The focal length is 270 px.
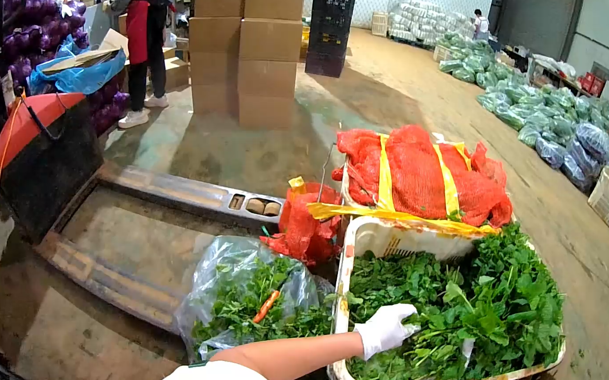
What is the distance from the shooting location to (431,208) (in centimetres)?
74.8

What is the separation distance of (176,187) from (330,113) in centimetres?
123.6

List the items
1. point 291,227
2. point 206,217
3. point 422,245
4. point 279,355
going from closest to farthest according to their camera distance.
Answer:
point 279,355
point 422,245
point 291,227
point 206,217

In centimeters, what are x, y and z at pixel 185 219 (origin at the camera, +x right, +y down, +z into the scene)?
(-49.0, 12.7, 104.3)

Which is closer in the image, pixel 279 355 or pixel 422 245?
pixel 279 355

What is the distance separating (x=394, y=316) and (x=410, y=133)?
0.785 m

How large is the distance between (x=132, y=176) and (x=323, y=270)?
937 mm

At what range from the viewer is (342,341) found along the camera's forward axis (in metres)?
0.340

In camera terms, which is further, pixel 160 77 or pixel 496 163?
pixel 160 77

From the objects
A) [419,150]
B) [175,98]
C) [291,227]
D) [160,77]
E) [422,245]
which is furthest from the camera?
[175,98]

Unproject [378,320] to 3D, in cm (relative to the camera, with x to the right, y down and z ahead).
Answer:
(11.1, 20.5, 37.7)

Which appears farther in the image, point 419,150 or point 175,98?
point 175,98

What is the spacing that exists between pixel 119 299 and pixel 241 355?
0.640 metres

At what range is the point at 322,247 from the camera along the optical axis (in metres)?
0.951

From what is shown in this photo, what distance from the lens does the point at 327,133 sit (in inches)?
66.45

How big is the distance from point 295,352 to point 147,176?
3.671 feet

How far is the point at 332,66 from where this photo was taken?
7.962 feet

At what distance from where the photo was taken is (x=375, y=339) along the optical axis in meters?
0.346

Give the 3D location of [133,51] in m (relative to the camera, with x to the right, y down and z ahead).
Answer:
(-1.117, -0.844, 1.313)

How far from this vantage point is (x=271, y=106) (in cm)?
154.4

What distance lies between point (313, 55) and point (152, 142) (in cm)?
168.2

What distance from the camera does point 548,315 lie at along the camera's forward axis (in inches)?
10.08

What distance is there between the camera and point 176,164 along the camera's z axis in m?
1.294
